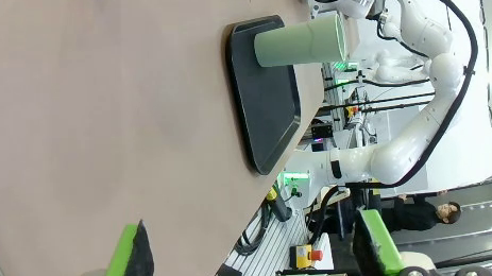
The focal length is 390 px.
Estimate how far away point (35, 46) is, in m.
0.26
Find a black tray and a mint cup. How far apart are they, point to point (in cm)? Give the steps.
Black tray: at (265, 90), depth ≈ 73.2 cm
Mint cup: at (311, 41), depth ≈ 66.0 cm
Gap in the image plane ≈ 11.7 cm
Depth gap = 73.2 - 66.0 = 7.2 cm
Straight-line distance = √(gap in the image plane² + depth gap²) = √(11.7² + 7.2²) = 13.7 cm
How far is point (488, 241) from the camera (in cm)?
362.7
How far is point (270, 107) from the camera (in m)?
0.74
